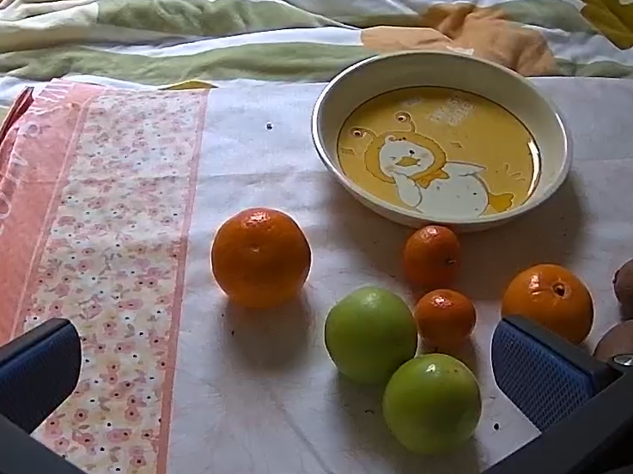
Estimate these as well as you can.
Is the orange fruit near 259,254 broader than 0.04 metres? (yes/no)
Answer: yes
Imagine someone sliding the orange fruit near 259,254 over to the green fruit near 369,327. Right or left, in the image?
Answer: right
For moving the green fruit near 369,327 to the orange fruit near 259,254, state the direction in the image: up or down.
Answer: up
